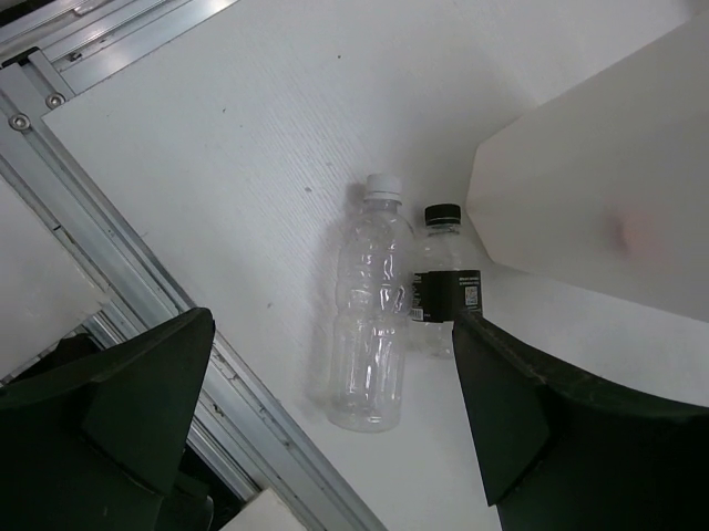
> How long is the unlabelled bottle at <374, 276>, as best you can tell? Reply in plain English.
209 mm end to end.
> teleop here, will the unlabelled bottle at <374, 276> fit between the pads at 100 mm open? Reply YES or NO.
YES
